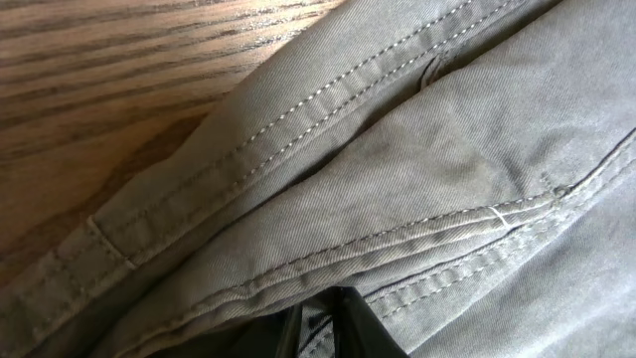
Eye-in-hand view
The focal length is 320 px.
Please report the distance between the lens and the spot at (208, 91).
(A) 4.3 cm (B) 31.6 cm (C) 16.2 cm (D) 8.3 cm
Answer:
(D)
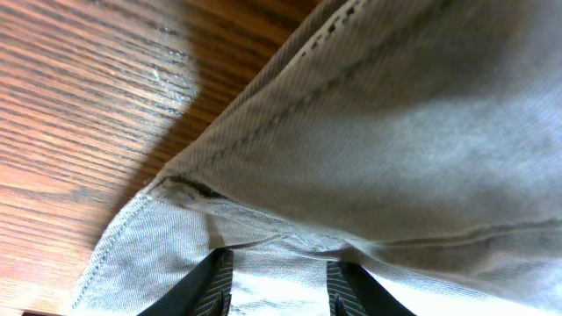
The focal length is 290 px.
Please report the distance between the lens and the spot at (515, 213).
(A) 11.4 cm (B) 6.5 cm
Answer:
(B)
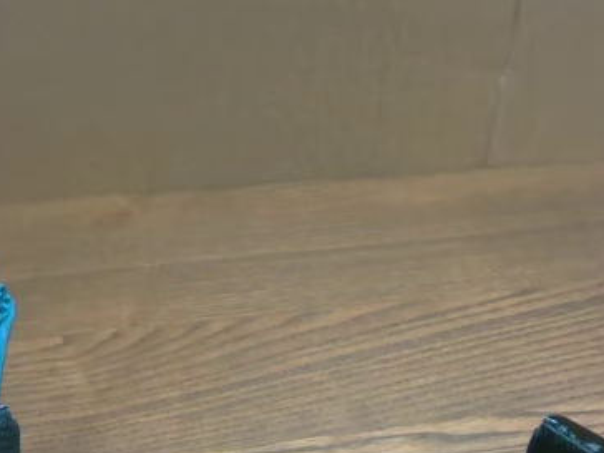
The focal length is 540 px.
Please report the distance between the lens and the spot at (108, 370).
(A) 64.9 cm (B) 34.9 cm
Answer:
(B)
